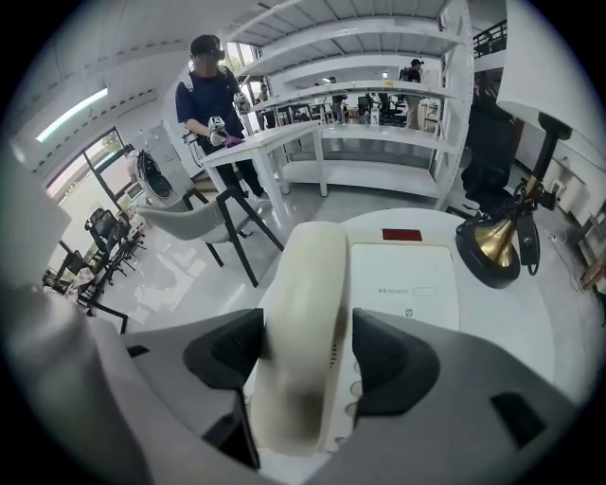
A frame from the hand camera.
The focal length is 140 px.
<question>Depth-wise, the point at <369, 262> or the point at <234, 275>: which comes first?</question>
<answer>the point at <369, 262></answer>
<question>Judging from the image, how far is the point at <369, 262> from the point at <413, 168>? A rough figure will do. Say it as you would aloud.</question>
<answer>one hundred ninety centimetres</answer>
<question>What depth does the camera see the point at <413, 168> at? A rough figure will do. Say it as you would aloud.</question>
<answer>one hundred thirty-three centimetres</answer>
